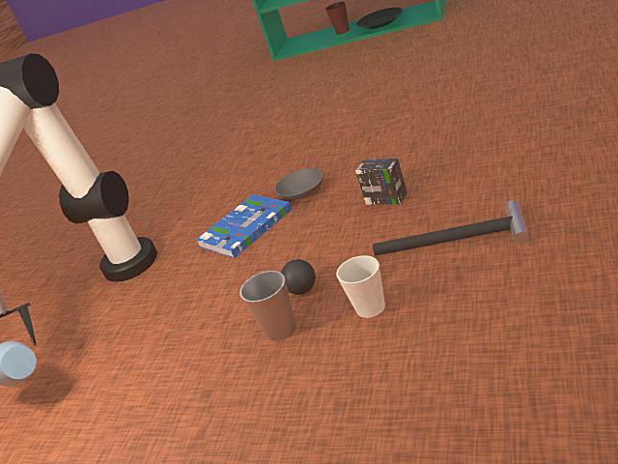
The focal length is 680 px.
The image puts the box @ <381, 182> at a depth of five feet.
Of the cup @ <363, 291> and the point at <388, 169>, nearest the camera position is the cup @ <363, 291>.
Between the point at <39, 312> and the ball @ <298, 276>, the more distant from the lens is the point at <39, 312>.
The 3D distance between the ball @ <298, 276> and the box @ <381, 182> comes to one foot.
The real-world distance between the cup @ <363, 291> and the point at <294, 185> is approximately two feet.
